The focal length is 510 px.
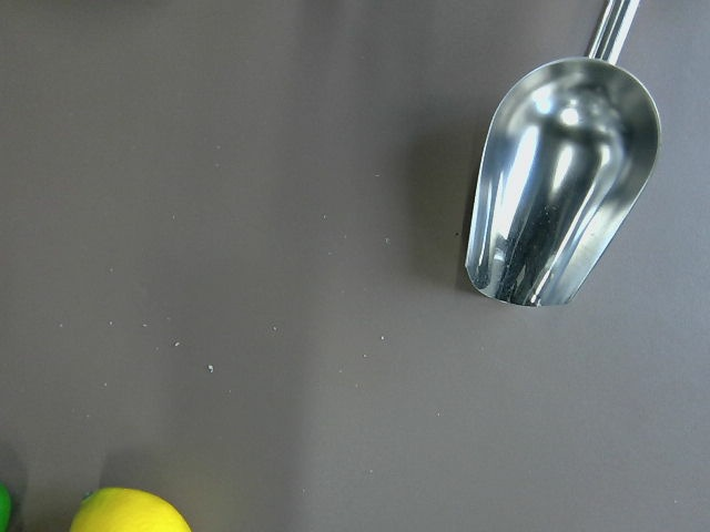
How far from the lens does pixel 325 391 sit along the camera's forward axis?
33.3cm

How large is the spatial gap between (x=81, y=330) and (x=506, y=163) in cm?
28.9

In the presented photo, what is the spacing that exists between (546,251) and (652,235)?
0.257ft

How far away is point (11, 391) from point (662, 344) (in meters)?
0.425

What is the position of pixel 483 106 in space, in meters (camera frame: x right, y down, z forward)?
(0.082, -0.102, 0.332)

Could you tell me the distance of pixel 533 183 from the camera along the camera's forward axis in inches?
12.36

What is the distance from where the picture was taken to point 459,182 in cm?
33.2

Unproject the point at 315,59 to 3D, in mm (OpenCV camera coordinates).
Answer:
(-26, -133, 333)

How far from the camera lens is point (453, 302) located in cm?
33.2

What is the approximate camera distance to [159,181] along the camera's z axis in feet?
1.096

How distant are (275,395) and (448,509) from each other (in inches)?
5.29

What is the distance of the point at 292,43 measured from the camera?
333 mm

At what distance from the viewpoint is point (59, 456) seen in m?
0.335

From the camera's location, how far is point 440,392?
0.332m

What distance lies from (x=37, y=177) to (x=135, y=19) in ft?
0.401

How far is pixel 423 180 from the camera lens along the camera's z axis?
1.090ft

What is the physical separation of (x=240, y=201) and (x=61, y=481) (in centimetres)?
21.8

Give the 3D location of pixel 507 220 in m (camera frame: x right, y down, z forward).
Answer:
(0.093, -0.027, 0.314)
